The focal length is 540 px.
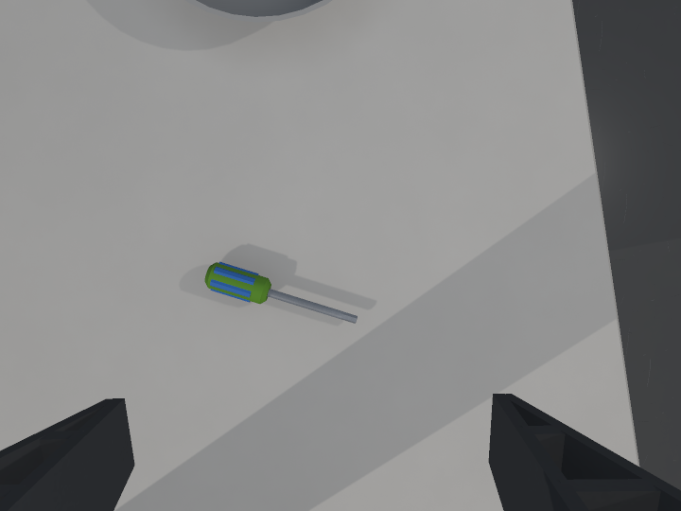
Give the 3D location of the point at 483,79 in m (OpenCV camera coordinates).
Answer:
(0.093, -0.114, 0.349)

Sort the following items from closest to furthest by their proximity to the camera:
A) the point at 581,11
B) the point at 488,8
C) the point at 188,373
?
the point at 488,8, the point at 188,373, the point at 581,11

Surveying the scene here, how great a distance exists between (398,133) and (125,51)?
0.187 meters

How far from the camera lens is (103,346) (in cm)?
37.1

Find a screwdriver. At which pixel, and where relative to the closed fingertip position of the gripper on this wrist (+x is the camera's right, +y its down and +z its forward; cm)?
[259, 290], offset (-4.5, -1.5, 23.2)

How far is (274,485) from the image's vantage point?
0.376m

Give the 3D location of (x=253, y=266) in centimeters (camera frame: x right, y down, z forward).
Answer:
(-5.9, 0.7, 36.4)

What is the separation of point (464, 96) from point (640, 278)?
0.814 metres

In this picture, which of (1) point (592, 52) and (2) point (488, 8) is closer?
(2) point (488, 8)

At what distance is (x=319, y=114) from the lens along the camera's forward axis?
0.354 meters

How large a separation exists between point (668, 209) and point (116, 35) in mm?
978

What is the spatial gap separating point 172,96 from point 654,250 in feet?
3.088

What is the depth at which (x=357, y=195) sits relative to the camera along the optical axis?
0.358 m

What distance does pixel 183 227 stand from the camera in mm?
363

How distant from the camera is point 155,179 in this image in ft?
1.182

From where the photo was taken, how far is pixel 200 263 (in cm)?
36.4

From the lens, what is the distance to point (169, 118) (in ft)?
1.170

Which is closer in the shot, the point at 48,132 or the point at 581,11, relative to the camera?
the point at 48,132
